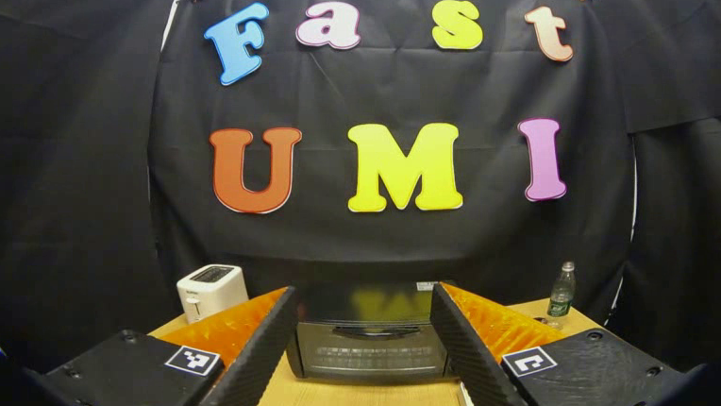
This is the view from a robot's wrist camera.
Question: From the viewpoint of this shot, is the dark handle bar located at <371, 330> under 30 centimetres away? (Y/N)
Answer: N

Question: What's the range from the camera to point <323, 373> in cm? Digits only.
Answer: 45.4

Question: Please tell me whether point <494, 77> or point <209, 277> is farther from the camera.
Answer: point <494, 77>

